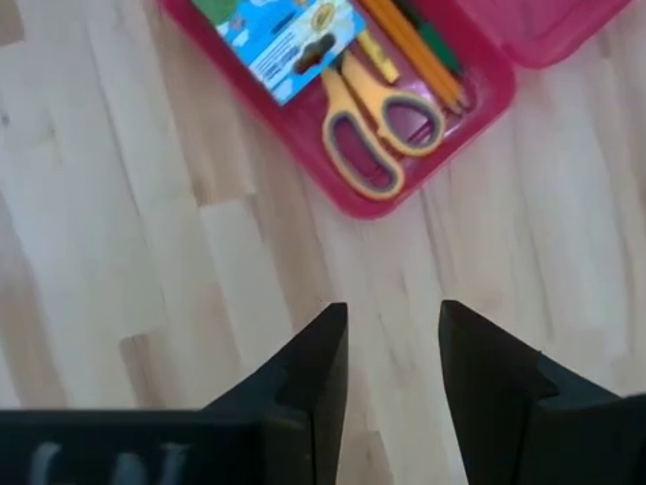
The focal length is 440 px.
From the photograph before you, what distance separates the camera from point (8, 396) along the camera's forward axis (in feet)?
1.124

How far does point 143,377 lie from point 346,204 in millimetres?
202

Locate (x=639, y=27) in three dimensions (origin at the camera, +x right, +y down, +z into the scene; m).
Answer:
(0.214, -0.145, 0.283)

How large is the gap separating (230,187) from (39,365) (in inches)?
7.92

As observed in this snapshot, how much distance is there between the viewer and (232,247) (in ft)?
1.048

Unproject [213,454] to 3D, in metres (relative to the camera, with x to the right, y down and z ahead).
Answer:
(-0.009, 0.017, 0.036)

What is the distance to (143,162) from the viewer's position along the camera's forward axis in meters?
0.318

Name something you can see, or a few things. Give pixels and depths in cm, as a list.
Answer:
- card (283,33): 26.3 cm

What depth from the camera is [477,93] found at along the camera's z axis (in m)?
0.285

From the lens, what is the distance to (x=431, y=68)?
285 mm

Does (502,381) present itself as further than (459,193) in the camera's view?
No

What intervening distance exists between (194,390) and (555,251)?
0.283 meters

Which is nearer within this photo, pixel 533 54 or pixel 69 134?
pixel 533 54

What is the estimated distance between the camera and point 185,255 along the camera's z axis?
322 millimetres

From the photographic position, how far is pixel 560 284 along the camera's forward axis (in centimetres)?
30.3

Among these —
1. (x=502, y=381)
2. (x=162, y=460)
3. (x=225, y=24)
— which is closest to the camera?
(x=162, y=460)

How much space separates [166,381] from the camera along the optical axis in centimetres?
33.2

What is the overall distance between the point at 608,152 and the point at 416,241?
0.481ft
